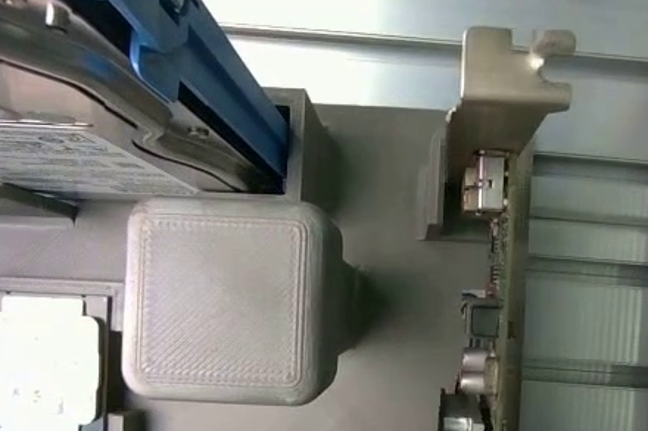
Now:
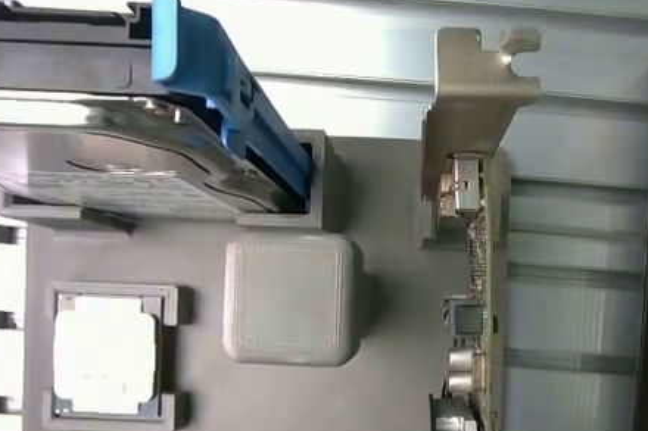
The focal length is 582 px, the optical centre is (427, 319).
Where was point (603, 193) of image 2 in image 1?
[640, 173]
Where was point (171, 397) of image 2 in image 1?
[119, 418]
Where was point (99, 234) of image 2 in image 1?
[36, 220]
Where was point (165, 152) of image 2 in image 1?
[56, 84]
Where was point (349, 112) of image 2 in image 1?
[337, 75]
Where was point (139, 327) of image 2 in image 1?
[80, 332]
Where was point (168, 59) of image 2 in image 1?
out of view
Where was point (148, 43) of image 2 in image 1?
out of view
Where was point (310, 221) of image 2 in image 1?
[285, 202]
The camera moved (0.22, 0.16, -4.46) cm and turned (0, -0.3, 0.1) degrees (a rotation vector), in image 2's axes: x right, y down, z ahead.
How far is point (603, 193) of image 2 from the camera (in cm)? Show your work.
Match in image 1: (640, 173)
Lens distortion: small
With the camera's turn undone = (640, 173) rotated by (0, 0.3, -0.1) degrees = (643, 172)
Parallax in x = 643 − 603 = 40 px
Pixels from centre = 643 − 427 = 216 px
Depth = (focal length × move right − pixels from centre × move ahead) / parallax = (582 × 0.22 − 216 × (-4.46)) / 40 = (128.04 − (-963.36)) / 40 = 1091.4 / 40 = 27.3 cm
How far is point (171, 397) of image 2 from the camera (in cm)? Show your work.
Match in image 1: (119, 418)
Lens distortion: small
With the camera's turn undone = (119, 418) rotated by (0, 0.3, -0.1) degrees = (123, 418)
Parallax in x = 123 − 171 = -48 px
Pixels from centre = 123 − 427 = -304 px
Depth = (focal length × move right − pixels from centre × move ahead) / parallax = (582 × 0.22 − (-304) × (-4.46)) / (-48) = (128.04 − 1355.84) / (-48) = -1227.8 / (-48) = 25.6 cm
